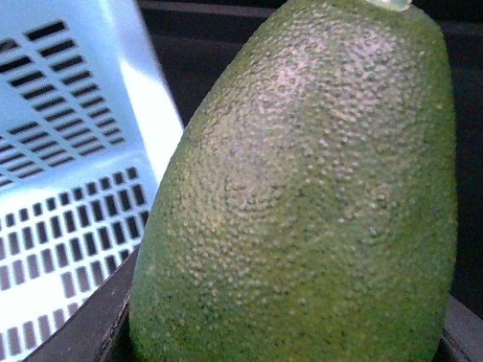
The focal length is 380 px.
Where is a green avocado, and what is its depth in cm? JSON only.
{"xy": [304, 207], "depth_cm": 5.7}
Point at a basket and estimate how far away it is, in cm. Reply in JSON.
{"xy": [40, 73], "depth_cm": 26.3}
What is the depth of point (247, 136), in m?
0.061
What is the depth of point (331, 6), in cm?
6.4
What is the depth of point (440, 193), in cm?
6.2
